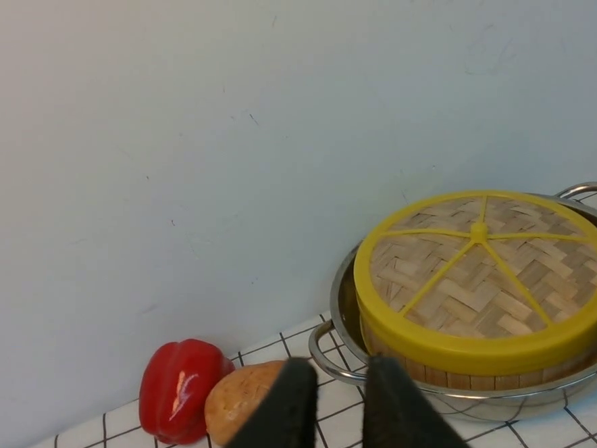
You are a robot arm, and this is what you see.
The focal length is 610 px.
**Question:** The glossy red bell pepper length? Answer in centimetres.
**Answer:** 9.0 centimetres.

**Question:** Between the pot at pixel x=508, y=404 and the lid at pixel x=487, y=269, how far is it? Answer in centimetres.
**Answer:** 11.3 centimetres.

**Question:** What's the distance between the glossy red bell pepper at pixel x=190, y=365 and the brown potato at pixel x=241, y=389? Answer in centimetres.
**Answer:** 5.4 centimetres.

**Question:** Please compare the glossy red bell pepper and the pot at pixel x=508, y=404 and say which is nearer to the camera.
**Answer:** The pot.

